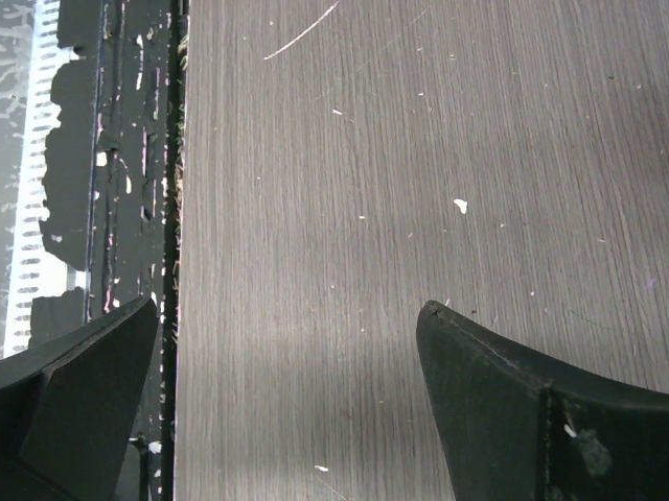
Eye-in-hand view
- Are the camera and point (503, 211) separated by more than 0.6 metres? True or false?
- false
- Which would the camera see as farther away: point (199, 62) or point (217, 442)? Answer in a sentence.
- The more distant is point (199, 62).
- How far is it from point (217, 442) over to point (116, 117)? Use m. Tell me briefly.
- 0.253 metres or so.
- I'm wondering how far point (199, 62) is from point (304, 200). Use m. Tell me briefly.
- Roughly 0.144 metres in a straight line.
